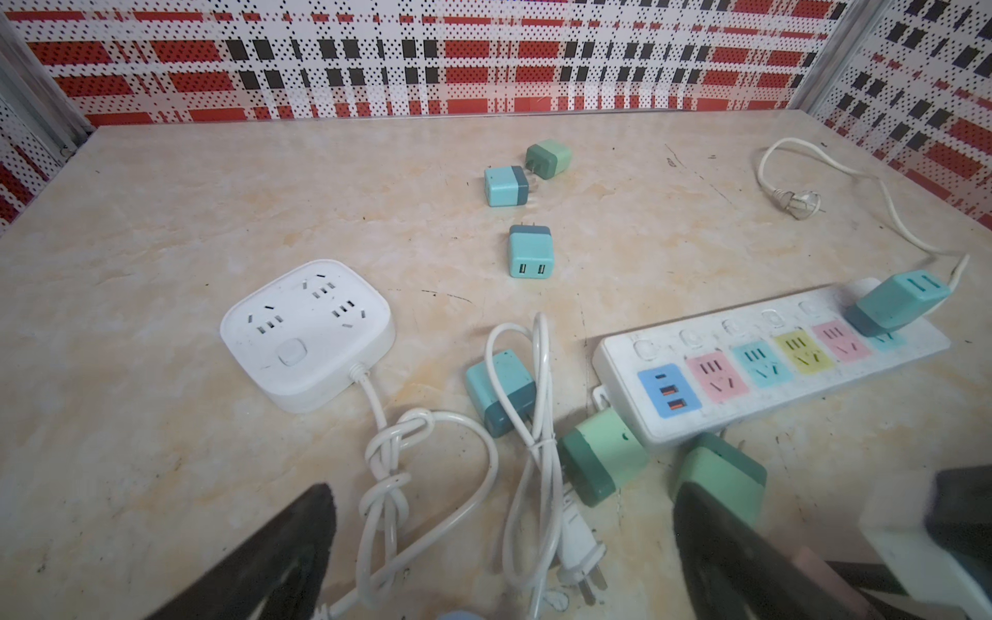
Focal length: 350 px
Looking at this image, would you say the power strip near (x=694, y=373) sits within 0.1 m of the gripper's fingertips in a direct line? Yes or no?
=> no
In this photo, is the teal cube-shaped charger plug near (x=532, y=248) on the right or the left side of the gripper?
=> right
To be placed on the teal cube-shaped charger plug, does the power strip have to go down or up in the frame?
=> up
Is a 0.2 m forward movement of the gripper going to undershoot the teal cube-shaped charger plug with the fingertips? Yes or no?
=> yes
